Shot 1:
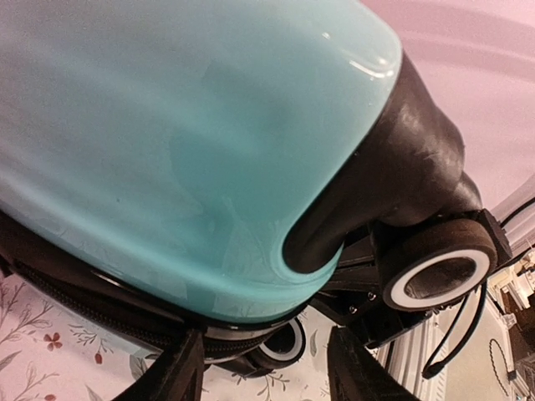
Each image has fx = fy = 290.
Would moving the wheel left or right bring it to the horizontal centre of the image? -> Left.
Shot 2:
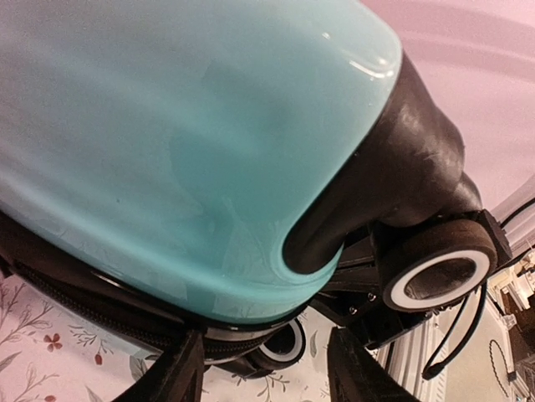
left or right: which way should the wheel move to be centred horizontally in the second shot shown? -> Left.
